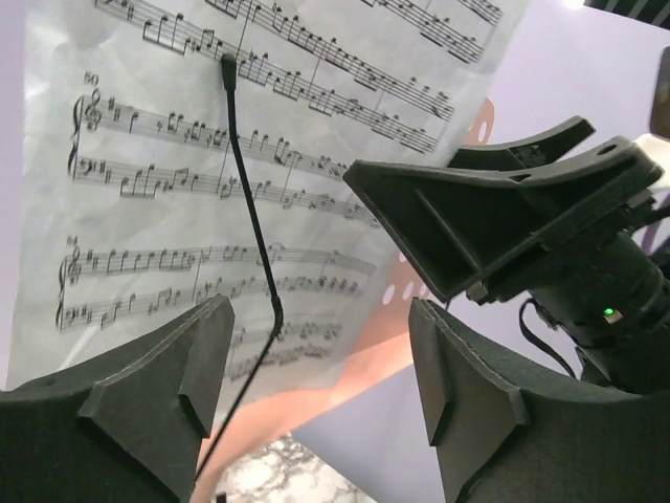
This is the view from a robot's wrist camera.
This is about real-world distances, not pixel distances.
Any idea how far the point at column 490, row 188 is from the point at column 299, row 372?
Looks like 17.8 cm.
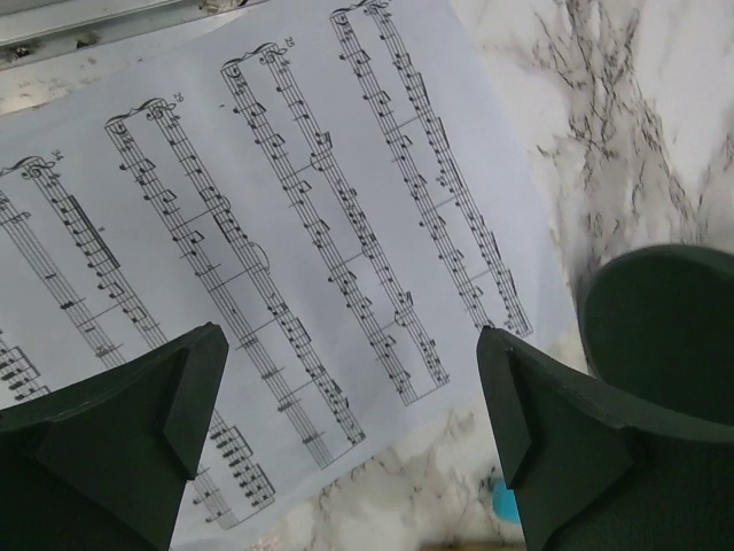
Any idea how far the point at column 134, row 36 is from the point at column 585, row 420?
Looks like 21.0 cm.
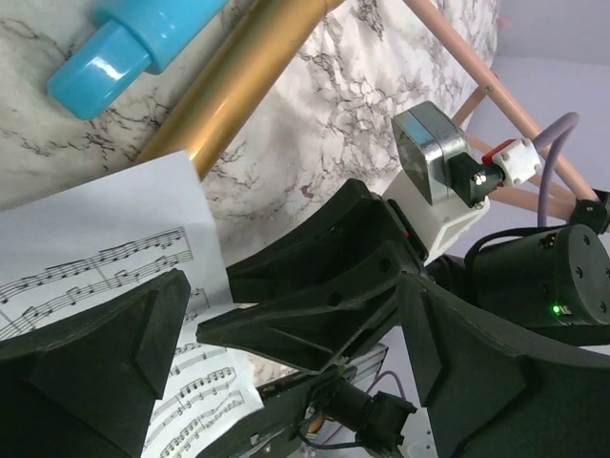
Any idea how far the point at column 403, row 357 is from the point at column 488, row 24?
Looks like 72.1 cm.
